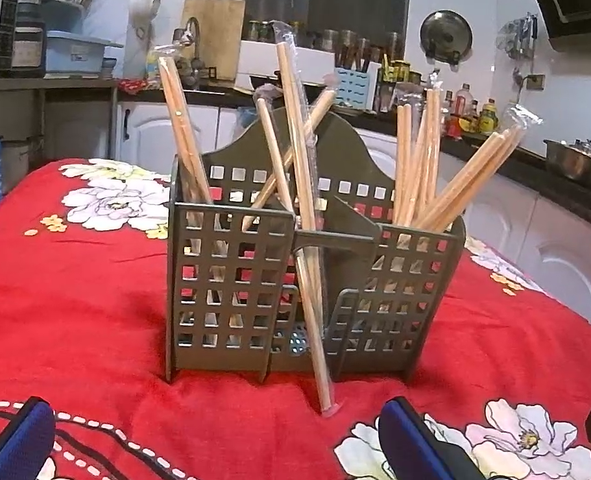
i need the depth for the grey caddy at pixel (313, 296)
Answer in meters.

Roughly 0.22 m

The spot at pixel (12, 95) or the spot at pixel (451, 64), farther from camera?

The spot at pixel (451, 64)

Tell me if the spot at pixel (160, 144) is nearer to the camera than 0.7 m. Reply YES or NO.

NO

Camera distance of the spot at pixel (56, 107), in meters?

Roughly 1.42 m

how far apart the spot at pixel (451, 64) and the grey caddy at pixel (313, 296)
Answer in meters.

Roughly 2.14 m

How far does the spot at pixel (313, 356) lie from the point of view of this shot, in meters?

Roughly 0.22 m

Order the spot at pixel (308, 55) and the spot at pixel (71, 137) by distance to the camera: which is closest?

The spot at pixel (71, 137)

